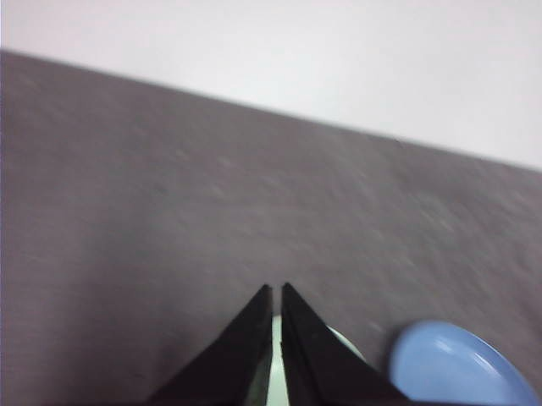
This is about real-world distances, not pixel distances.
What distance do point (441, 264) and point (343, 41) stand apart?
43.2cm

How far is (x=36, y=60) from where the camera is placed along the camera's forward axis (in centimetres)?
63.0

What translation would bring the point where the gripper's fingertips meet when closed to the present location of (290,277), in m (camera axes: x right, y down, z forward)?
(0.015, 0.065, 0.363)

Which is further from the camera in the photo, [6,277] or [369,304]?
[369,304]

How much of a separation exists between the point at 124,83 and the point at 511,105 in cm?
83.2

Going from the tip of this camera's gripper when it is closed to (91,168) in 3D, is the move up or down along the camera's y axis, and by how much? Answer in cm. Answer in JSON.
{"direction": "up", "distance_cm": 7.5}

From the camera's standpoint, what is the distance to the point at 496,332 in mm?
550

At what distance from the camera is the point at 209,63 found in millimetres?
696

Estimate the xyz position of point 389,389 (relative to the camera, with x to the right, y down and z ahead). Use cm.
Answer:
(2.0, 3.4, 7.0)

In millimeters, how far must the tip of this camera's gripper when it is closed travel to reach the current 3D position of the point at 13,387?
302

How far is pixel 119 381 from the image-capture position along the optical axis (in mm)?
335

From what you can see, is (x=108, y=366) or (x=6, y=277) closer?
(x=108, y=366)

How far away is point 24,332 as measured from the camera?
13.23 inches

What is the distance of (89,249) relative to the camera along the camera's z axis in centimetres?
41.6

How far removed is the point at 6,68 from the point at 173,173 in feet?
1.026

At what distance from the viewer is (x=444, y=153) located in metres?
0.931

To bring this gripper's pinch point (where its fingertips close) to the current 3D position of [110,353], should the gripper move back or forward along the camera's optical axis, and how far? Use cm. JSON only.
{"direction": "forward", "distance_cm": 22.6}

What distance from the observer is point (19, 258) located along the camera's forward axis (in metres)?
0.383

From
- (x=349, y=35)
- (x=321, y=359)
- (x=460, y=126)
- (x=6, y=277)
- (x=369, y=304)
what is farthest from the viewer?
(x=460, y=126)

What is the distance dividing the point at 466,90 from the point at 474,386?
24.52 inches

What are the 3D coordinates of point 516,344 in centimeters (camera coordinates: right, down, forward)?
(33.8, 20.0, 54.6)

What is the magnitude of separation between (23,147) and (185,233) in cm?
23.1

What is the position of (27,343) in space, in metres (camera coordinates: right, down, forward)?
(-0.215, 0.121, 0.331)

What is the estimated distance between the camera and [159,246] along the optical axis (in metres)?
0.451

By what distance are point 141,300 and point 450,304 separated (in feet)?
1.388

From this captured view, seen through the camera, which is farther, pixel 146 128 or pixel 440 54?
pixel 440 54

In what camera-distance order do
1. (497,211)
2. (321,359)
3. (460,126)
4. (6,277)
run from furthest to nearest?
(460,126) → (497,211) → (6,277) → (321,359)
